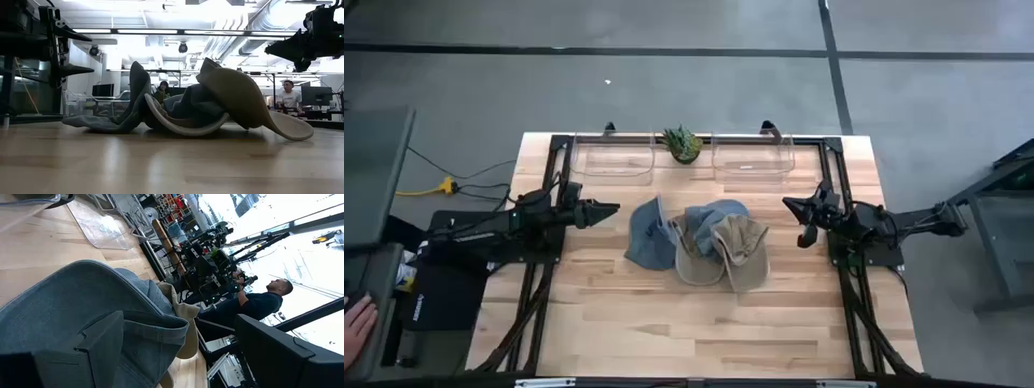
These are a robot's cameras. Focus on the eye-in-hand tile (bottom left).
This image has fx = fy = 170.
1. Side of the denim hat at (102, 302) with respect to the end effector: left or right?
Left
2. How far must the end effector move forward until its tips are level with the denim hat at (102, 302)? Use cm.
11.9 centimetres
